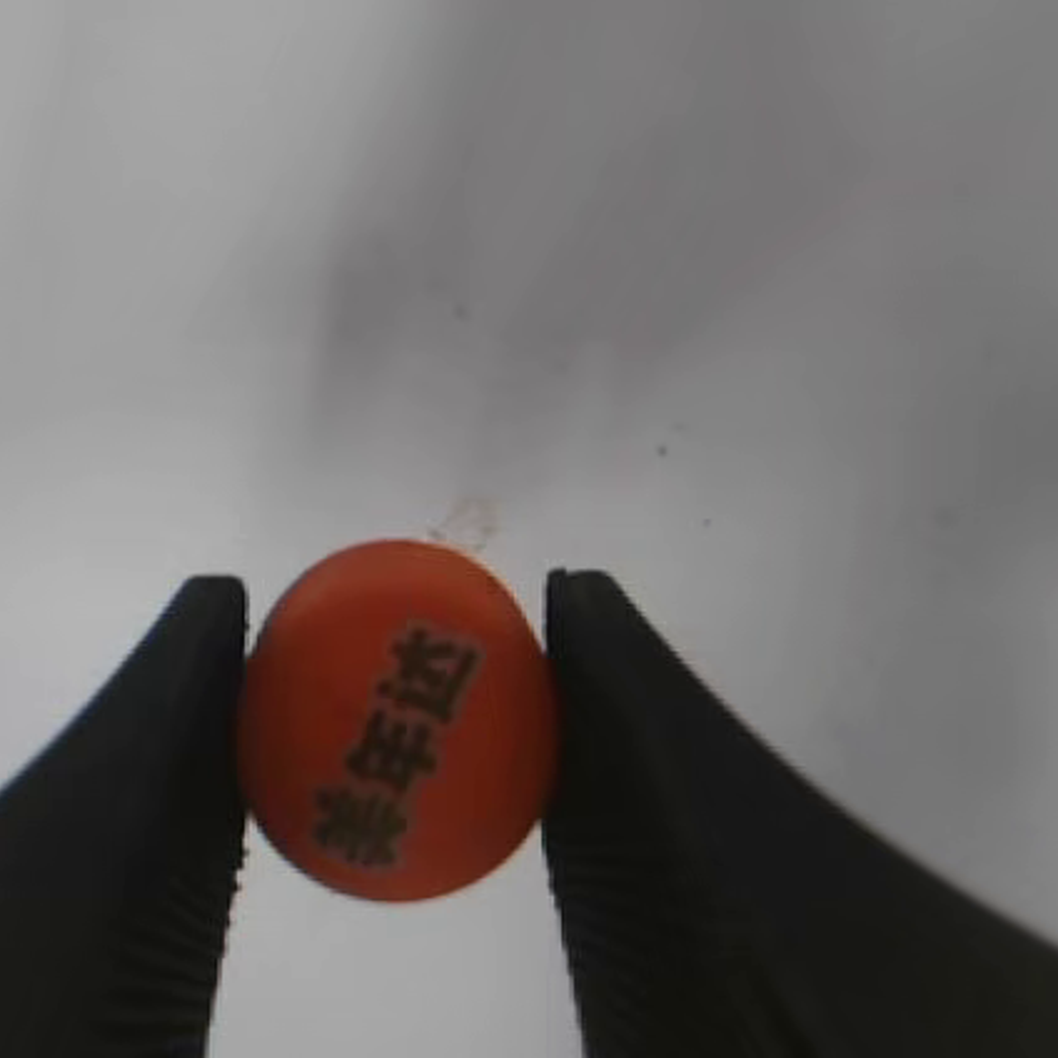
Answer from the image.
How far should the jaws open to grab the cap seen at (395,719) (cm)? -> 2.6 cm
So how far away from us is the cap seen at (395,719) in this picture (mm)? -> 99 mm
